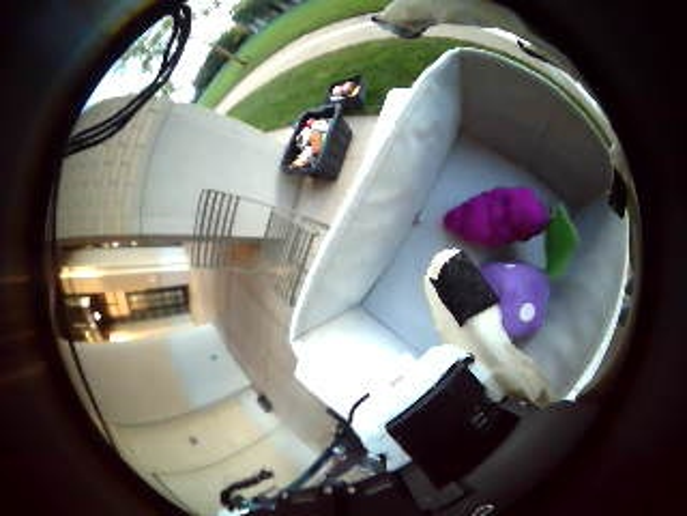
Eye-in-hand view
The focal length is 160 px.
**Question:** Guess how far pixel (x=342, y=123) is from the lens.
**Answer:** 38.6 in

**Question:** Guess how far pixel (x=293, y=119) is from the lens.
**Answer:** 58.5 in

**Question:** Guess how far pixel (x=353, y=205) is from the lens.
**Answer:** 4.3 in

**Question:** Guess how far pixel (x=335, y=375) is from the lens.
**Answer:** 5.2 in

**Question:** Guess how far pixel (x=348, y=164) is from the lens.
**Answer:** 45.8 in

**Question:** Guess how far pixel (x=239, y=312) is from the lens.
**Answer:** 84.8 in

